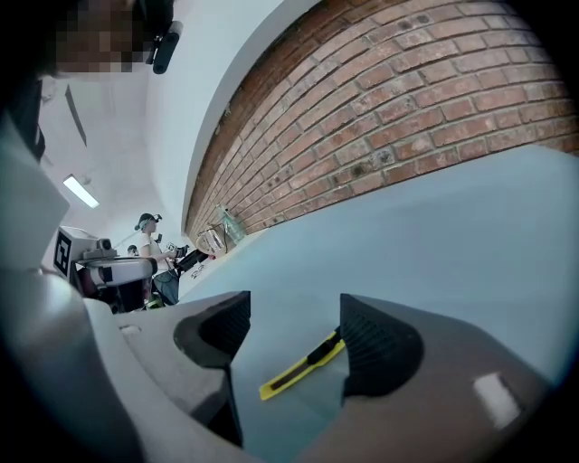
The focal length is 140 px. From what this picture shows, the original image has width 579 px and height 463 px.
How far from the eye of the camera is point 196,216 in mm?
1636

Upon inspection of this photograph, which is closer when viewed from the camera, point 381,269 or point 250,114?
point 381,269

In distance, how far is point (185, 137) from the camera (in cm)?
63.8

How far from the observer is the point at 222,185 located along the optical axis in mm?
900

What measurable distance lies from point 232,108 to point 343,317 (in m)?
0.85

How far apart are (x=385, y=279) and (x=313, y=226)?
1.026ft

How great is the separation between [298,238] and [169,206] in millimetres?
2818

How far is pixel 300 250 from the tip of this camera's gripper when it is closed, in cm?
25.2

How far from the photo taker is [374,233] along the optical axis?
0.24 m

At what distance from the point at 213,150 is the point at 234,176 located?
0.826ft

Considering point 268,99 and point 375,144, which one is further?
point 268,99

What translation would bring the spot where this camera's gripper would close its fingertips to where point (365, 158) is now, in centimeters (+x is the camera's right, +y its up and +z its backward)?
(23.0, 26.5, -27.0)

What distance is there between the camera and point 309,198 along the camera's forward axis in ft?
1.86

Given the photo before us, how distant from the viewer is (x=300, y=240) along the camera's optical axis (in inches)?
16.51

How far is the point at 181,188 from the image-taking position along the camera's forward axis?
3.598 feet

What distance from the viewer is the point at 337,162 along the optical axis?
430 mm

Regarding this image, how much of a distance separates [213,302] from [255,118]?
2.247ft

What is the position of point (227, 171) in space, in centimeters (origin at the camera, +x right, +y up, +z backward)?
(-41.2, 34.9, -78.5)

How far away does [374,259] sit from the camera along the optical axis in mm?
192

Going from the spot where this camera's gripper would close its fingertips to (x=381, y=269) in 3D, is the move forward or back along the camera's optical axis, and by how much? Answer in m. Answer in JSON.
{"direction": "forward", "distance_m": 0.065}

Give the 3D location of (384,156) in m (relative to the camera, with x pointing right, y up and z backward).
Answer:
(0.270, 0.209, -0.342)

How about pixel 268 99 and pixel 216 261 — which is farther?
pixel 216 261

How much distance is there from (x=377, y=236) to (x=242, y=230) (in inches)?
36.98

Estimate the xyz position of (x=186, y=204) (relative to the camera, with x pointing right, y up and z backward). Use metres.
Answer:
(-1.285, 0.266, -1.416)

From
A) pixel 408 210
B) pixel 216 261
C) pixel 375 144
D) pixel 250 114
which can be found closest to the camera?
pixel 408 210

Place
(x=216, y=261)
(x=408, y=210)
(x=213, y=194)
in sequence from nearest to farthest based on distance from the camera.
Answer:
(x=408, y=210)
(x=216, y=261)
(x=213, y=194)

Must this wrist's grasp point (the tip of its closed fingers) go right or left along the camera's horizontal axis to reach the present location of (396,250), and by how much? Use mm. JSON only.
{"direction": "right", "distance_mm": 162}
